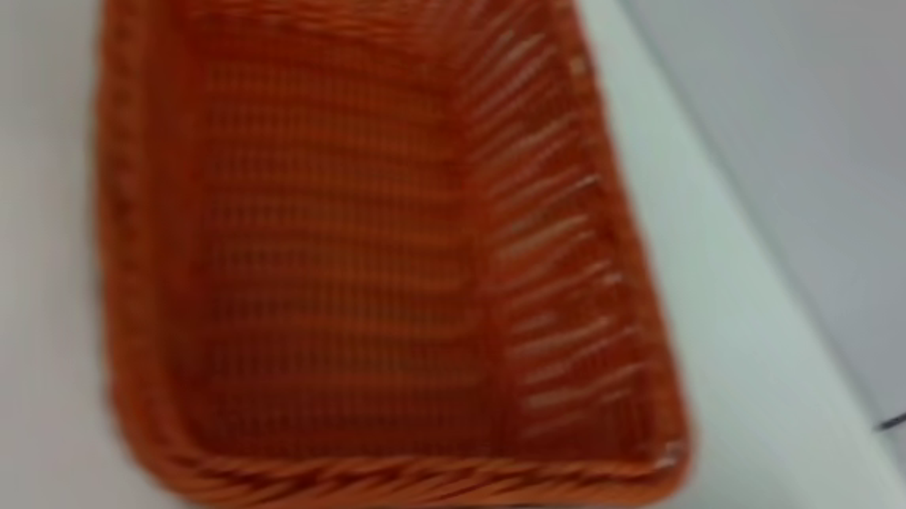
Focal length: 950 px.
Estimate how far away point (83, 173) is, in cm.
38.7
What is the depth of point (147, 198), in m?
0.31
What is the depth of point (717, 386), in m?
0.49
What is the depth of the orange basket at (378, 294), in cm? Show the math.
Physical size: about 20.5 cm
Edge pixels: (98, 191), (618, 179)
Size in pixels = sqrt((618 - 98)^2 + (191 - 179)^2) = 520 px
Distance from the camera = focal length * physical size / size in pixels = 950 * 20.5 / 520 = 37.5 cm
